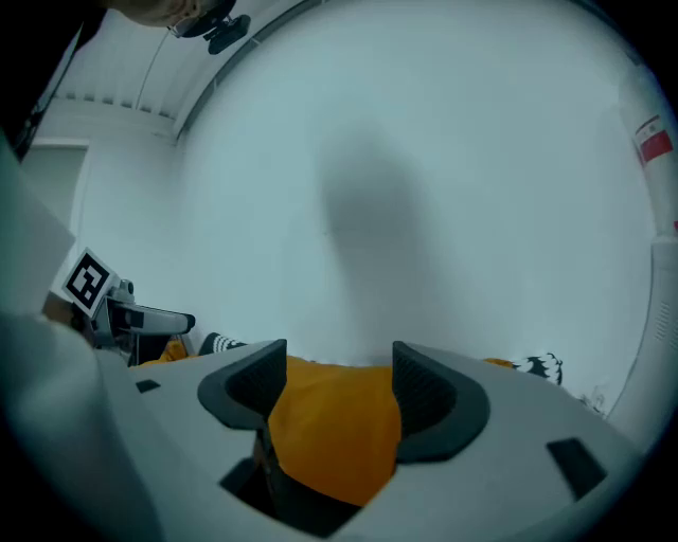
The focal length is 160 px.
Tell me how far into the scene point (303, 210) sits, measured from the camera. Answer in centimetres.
45 cm
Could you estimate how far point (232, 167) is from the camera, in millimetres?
603 mm
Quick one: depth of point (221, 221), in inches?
26 in
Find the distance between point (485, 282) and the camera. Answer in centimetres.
27 cm
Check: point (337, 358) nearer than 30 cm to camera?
no
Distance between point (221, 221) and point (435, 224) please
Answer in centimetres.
87 cm
